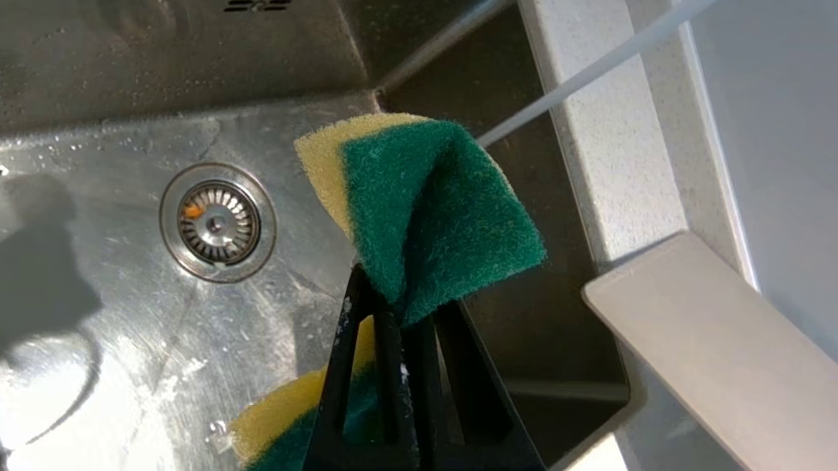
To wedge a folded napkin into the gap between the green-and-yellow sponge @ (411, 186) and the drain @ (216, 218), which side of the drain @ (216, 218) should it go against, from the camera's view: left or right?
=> right
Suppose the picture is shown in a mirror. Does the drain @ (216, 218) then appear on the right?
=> yes
